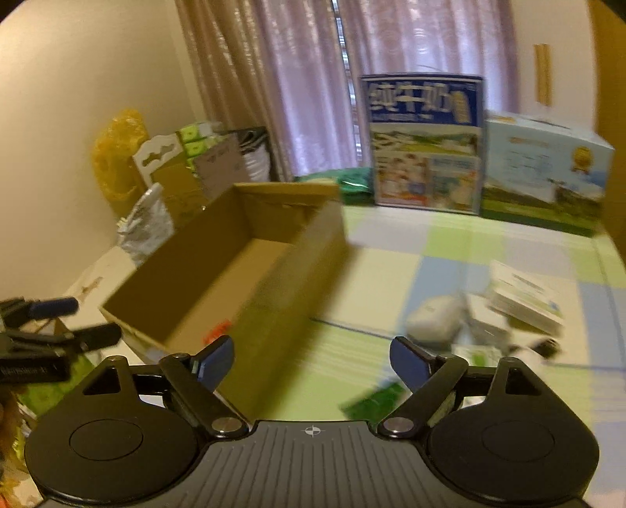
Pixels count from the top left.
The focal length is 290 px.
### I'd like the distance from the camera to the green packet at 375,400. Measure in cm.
Looks like 26.9 cm.

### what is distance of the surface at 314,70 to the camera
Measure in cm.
127.6 cm from the camera.

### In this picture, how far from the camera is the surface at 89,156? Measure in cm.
Around 112.2 cm.

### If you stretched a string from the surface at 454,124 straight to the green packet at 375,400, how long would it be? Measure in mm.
Estimated: 458 mm.

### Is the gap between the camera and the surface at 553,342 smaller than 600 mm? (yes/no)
Yes

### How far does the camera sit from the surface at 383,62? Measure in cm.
Roughly 112.3 cm from the viewpoint.

